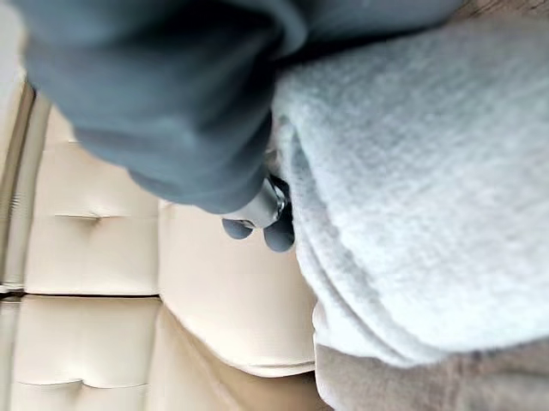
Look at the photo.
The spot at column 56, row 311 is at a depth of 81.9 cm.
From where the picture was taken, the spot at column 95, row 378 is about 80.0 cm away.
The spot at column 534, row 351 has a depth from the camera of 6.8 cm.
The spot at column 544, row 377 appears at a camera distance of 6.2 cm.
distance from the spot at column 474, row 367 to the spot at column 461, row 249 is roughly 4.0 cm
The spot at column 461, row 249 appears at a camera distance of 6.9 cm.
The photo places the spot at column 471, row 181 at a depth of 6.2 cm.
